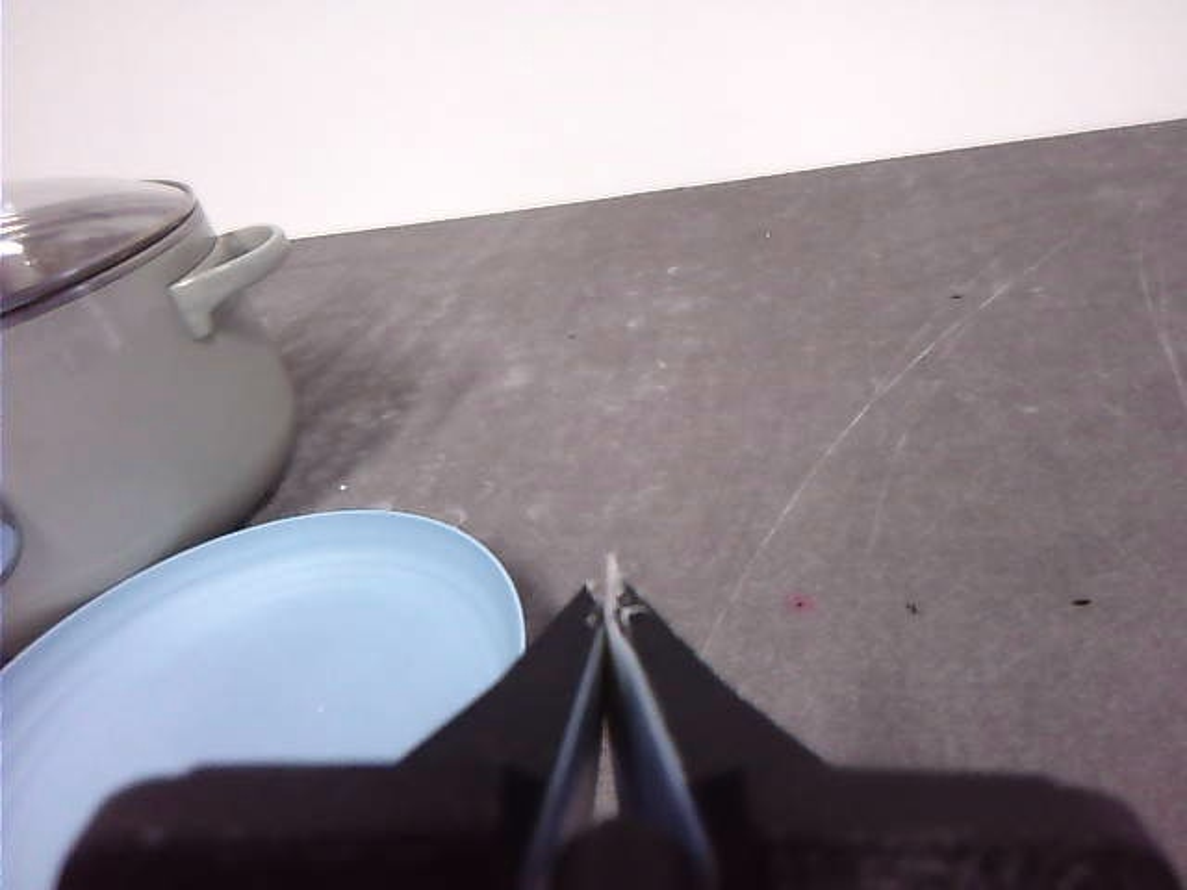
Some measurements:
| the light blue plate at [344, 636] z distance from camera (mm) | 317 |
